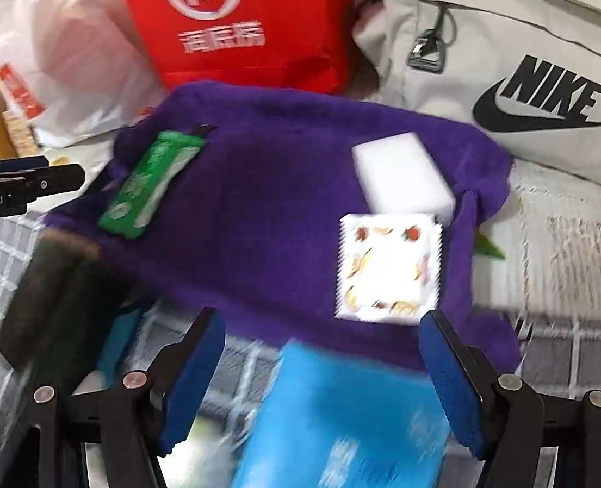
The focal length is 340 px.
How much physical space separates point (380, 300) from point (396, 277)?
17 mm

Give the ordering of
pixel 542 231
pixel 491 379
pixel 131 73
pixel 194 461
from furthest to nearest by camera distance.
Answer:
pixel 131 73
pixel 542 231
pixel 194 461
pixel 491 379

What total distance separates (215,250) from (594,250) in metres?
0.32

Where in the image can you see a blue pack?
[342, 455]

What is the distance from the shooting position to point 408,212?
0.21 m

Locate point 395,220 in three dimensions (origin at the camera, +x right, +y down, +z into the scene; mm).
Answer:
(59, -14, 204)

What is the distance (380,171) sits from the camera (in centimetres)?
22.9

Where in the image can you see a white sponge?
(402,173)

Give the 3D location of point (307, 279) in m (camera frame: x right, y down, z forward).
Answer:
(0.004, 0.024, 0.230)

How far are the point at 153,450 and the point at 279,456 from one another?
86 millimetres

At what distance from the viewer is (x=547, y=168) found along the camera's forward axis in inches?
9.82

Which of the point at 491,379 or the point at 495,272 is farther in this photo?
the point at 495,272

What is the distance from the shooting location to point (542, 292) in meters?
0.20

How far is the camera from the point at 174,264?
0.25m

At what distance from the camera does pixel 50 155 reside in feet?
1.32

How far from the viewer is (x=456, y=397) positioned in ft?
0.25

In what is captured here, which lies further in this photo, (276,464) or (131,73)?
(131,73)

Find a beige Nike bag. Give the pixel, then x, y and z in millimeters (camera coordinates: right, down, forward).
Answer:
(532, 75), at (184, -133, 193)

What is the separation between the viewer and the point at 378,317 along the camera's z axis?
19.7 centimetres

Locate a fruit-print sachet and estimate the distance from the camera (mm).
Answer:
(388, 276), 198 mm

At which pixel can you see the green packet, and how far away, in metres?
[152,183], 0.297 metres

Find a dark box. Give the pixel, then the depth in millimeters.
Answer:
[59,292], 191 millimeters

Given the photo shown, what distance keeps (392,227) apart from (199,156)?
21.0 cm
